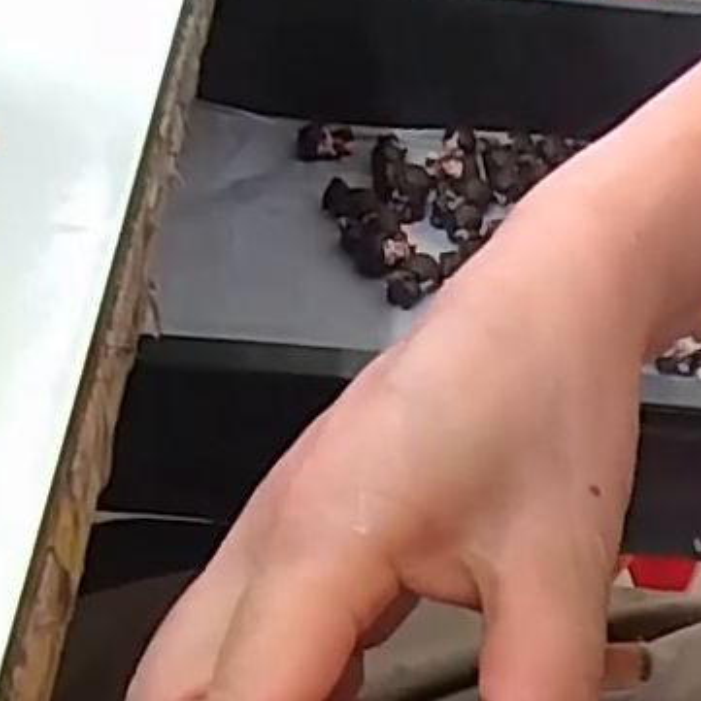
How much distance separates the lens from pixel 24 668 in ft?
0.561

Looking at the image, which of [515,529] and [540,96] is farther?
[540,96]

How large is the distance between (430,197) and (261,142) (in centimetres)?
14.0

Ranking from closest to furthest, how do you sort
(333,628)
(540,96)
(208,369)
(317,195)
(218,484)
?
1. (333,628)
2. (208,369)
3. (218,484)
4. (317,195)
5. (540,96)

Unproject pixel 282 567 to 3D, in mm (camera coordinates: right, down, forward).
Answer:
(-12, 37, 182)

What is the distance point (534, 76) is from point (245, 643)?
30.24 inches

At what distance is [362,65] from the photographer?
85.5cm

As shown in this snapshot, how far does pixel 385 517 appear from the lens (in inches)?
7.25

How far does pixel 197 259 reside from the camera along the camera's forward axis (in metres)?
0.681

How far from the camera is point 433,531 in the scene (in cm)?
19.0

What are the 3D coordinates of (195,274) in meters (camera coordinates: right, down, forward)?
(-0.094, -0.044, 0.670)

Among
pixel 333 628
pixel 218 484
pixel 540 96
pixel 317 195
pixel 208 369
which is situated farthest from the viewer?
pixel 540 96

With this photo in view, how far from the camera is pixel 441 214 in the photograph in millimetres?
760

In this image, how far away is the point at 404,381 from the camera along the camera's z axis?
0.657 feet

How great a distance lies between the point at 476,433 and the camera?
193 mm

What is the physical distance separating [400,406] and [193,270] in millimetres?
491

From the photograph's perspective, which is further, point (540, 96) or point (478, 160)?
point (540, 96)

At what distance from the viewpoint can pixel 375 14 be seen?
80.0 centimetres

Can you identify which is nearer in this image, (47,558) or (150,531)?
(47,558)

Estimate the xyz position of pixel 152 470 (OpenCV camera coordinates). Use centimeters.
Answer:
(-9.7, 5.9, 52.6)

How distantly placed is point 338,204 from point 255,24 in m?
0.141
